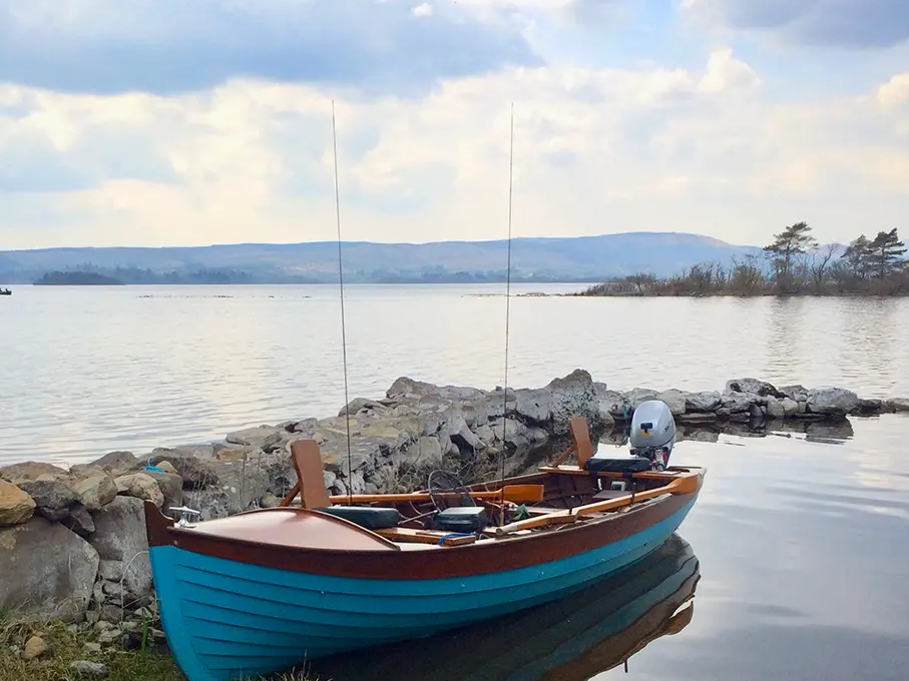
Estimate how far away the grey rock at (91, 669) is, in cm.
734.0
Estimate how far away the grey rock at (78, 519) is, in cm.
871.9
